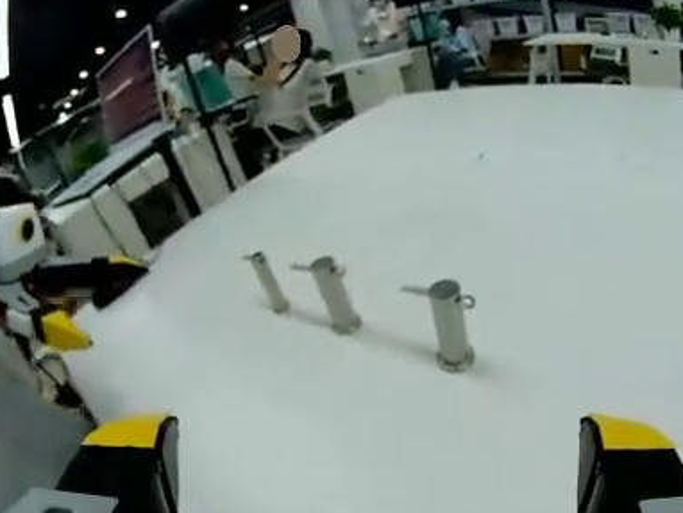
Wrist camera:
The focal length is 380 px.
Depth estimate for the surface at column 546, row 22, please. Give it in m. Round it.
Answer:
Somewhere near 3.61 m.
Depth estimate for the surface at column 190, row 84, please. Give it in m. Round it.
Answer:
Somewhere near 1.78 m.
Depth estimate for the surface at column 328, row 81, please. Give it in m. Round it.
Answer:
Somewhere near 3.55 m.
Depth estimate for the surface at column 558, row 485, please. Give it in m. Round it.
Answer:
Somewhere near 0.15 m.
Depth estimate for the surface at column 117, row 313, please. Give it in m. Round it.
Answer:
Somewhere near 0.47 m.
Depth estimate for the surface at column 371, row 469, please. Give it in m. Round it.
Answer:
Somewhere near 0.20 m.
